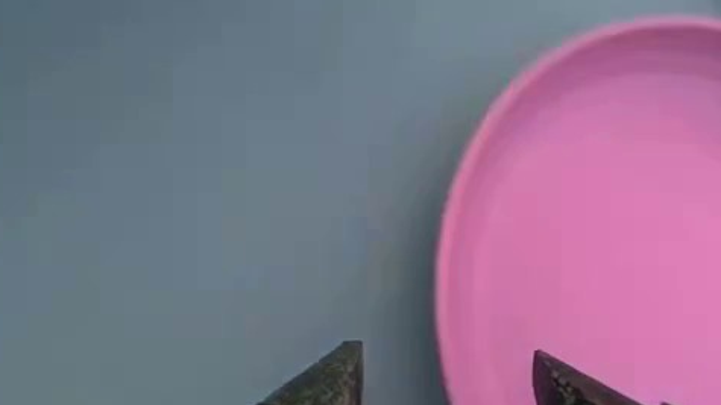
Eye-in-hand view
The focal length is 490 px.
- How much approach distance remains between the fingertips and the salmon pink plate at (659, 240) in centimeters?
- 6.8 centimetres
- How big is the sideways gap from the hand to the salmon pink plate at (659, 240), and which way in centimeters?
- Right by 8.1 centimetres
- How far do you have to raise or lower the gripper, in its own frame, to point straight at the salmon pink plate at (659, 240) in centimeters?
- Up by 0.7 centimetres
